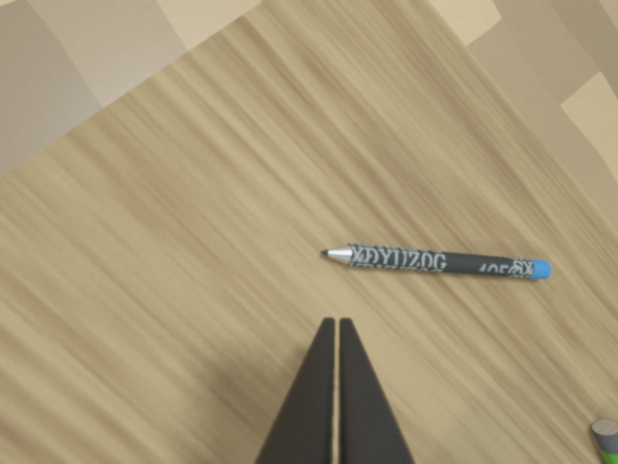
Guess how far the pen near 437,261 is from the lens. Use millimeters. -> 171 mm
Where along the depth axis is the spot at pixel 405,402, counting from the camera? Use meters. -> 0.168 m
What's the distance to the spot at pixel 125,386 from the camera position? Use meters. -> 0.142 m
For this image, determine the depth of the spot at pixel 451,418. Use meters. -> 0.173 m
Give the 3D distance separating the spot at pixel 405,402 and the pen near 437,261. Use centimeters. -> 6.9 cm
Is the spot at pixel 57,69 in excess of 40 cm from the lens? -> Nope
